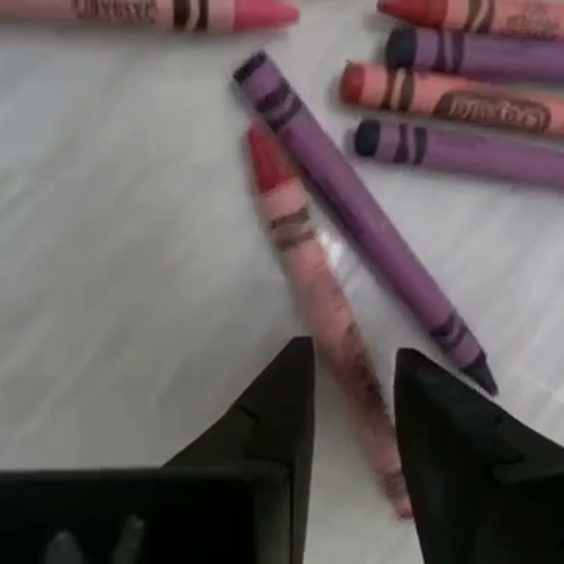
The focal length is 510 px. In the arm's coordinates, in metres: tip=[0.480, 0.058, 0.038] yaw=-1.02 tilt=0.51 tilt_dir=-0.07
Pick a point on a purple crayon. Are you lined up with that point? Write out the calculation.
Purple crayon: pixel (348, 212)
Where the gripper would land: (345, 369)
Error right in the picture ≈ -0.003 m
Error up in the picture ≈ 0.033 m
Picture right, in the arm's axes = (cos(yaw), sin(yaw)) = (cos(-1.02), sin(-1.02)) = (0.523, -0.852)
Picture up, in the arm's axes = (-sin(yaw), cos(yaw)) = (0.852, 0.523)
Move = error right * picture right + error up * picture up = -0.003 * (0.523, -0.852) + 0.033 * (0.852, 0.523) = (0.027, 0.020) m
Goal = tip + move = (0.480, 0.058) + (0.027, 0.020) = (0.507, 0.078) m
Distance to move = sqrt(0.027^2 + 0.020^2) = 0.034 m
Lined up (within 0.02 m)? 0.034 >= 0.02, so no
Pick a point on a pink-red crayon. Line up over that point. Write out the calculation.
Pink-red crayon: pixel (309, 259)
Where the gripper would land: (345, 369)
Error right in the picture ≈ -0.010 m
Error up in the picture ≈ 0.024 m
Picture right, in the arm's axes = (cos(yaw), sin(yaw)) = (cos(-1.02), sin(-1.02)) = (0.523, -0.852)
Picture up, in the arm's axes = (-sin(yaw), cos(yaw)) = (0.852, 0.523)
Move = error right * picture right + error up * picture up = -0.010 * (0.523, -0.852) + 0.024 * (0.852, 0.523) = (0.015, 0.021) m
Goal = tip + move = (0.480, 0.058) + (0.015, 0.021) = (0.495, 0.079) m
Distance to move = sqrt(0.015^2 + 0.021^2) = 0.026 m
Already lined up (within 0.02 m)? 0.026 >= 0.02, so no
